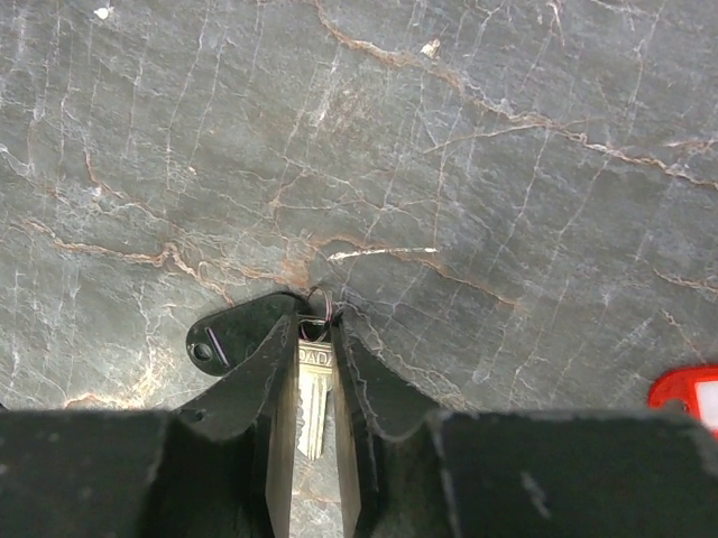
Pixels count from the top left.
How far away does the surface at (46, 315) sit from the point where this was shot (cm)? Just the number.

17.9

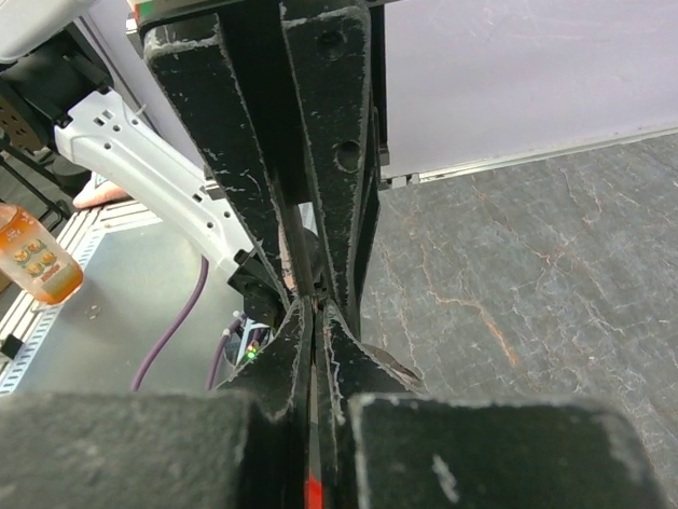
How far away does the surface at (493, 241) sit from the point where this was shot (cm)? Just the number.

54.0

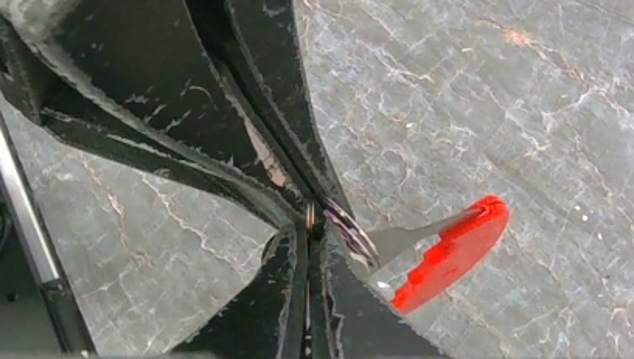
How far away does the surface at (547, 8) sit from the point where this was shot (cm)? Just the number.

47.0

